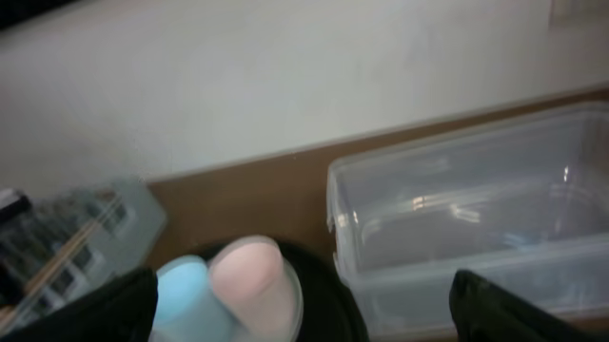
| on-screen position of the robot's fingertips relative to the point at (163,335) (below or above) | Above. |
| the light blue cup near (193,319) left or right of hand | Left. |
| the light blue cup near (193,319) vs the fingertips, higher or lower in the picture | Lower. |
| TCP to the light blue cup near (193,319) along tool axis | 13.4 cm. |
